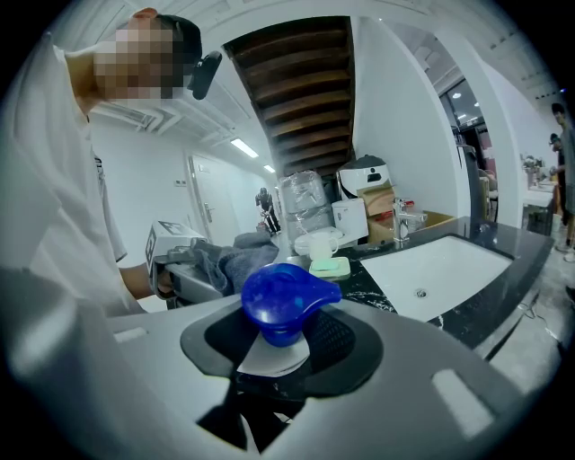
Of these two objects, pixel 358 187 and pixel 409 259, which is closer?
pixel 409 259

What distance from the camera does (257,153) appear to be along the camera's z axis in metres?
3.30

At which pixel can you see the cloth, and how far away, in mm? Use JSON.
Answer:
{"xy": [234, 261], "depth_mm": 120}

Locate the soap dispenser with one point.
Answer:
[283, 301]

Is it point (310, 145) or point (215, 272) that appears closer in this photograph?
point (215, 272)

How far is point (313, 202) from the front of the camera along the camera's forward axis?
4.786 feet

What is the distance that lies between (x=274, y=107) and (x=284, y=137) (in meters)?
0.50

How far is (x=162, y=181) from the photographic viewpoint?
134.9 cm

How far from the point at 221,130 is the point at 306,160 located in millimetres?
1598

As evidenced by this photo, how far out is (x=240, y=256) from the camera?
0.12 metres

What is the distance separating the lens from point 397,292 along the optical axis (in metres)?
0.23

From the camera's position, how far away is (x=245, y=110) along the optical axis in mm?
1642

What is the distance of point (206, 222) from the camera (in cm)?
200.8

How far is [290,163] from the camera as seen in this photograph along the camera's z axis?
7.373ft

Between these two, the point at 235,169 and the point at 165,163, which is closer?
the point at 165,163

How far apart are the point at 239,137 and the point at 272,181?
255.2cm

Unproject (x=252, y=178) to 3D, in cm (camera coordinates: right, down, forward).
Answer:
(-107.9, -158.3, 419.3)

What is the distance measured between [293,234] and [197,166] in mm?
1980

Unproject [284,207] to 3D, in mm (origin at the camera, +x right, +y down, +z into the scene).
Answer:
(-12, -224, 1566)
